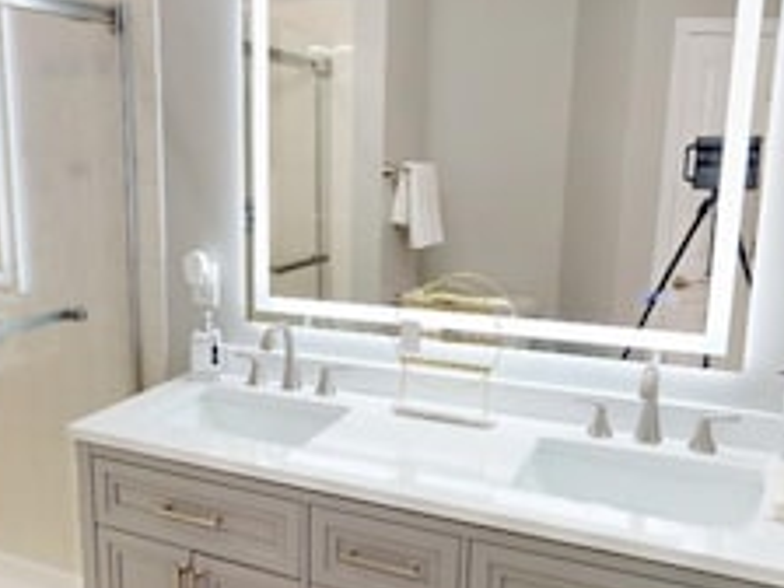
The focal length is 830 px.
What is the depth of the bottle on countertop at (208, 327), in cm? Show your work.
Opposite edges: (199, 248), (209, 376)
Real span: about 34.6 cm
Span in pixels = sqrt((209 - 199)^2 + (376 - 248)^2) = 128 px
Distance from the camera = focal length * real span / span in pixels = 830 * 34.6 / 128 = 224.4 cm
